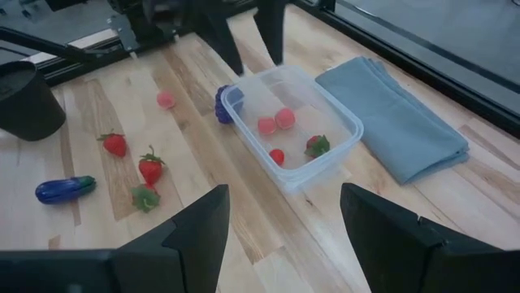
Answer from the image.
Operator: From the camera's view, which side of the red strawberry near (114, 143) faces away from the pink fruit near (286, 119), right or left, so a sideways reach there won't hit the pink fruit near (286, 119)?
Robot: Left.
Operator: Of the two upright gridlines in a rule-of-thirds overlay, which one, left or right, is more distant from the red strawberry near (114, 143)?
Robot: Right.
